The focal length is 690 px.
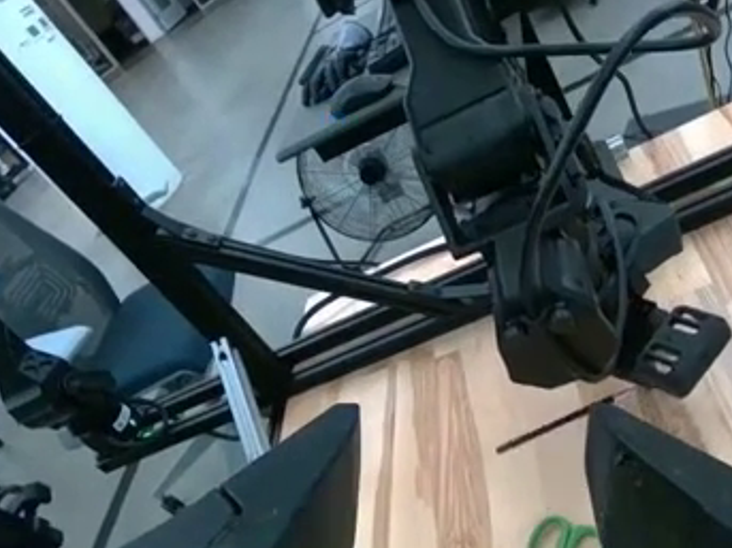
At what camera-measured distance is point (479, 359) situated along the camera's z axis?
652mm

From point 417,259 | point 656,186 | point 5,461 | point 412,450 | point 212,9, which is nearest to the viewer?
point 412,450

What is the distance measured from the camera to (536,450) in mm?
534

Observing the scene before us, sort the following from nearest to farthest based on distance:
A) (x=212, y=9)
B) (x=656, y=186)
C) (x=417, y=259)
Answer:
1. (x=656, y=186)
2. (x=417, y=259)
3. (x=212, y=9)

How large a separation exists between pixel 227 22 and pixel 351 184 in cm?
386.2

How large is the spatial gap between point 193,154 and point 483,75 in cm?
461.8

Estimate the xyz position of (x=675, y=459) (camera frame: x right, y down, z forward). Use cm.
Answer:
(3.7, 2.2, 7.9)

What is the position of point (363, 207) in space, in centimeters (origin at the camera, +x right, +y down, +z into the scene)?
(-0.3, -23.6, 253.1)

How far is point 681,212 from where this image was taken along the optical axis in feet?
2.039

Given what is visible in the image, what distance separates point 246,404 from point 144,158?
12.462 ft

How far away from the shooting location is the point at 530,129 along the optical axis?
367mm

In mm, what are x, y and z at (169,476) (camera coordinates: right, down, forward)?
(-634, 660, 2254)

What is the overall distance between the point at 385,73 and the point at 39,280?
1.216m

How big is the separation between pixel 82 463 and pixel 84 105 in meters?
2.193

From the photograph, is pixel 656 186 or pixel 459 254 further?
pixel 656 186

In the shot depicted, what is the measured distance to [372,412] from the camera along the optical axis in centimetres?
68.2

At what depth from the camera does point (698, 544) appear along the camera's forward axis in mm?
68

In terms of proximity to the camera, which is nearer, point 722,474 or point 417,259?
point 722,474

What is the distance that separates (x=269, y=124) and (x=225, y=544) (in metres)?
4.444

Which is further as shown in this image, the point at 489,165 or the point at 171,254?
the point at 171,254

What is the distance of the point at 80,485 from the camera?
2627 millimetres

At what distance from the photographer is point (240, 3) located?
5.898 metres

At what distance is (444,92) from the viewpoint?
383 mm
